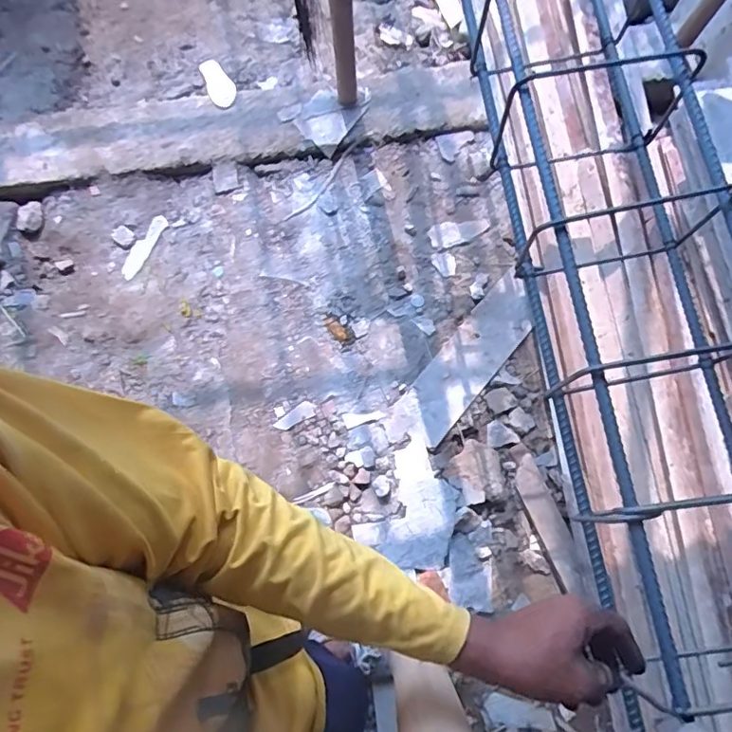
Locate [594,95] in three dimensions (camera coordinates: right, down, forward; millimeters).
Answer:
(700, -828, 1645)

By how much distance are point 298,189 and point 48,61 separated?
1.322 metres

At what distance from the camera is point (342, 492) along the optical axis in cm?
155.1

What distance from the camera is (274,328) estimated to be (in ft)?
5.446

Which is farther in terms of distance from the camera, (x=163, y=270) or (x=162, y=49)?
(x=162, y=49)

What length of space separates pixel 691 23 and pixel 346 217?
3.778ft

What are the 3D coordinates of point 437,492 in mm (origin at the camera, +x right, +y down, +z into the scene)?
(204, 361, 1533)

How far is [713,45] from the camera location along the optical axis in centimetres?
162.9

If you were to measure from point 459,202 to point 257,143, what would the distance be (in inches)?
28.38

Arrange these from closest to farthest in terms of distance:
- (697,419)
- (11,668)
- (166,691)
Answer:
1. (11,668)
2. (166,691)
3. (697,419)

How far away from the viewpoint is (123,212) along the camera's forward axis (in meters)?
1.852

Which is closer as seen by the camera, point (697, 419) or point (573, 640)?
point (573, 640)

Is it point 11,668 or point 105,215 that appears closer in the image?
point 11,668

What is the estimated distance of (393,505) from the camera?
1.538m

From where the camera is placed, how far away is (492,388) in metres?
1.616

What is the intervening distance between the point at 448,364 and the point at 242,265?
28.73 inches

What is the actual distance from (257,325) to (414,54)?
1221 mm

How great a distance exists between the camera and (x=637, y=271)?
1502 mm

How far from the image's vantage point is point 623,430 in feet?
4.801

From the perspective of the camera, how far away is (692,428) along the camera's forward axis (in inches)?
55.60

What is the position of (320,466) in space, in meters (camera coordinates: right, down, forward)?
(-0.135, 0.293, 1.575)

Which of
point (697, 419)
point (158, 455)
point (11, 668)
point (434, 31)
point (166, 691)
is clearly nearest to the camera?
point (11, 668)

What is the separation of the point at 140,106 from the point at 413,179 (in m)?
1.045
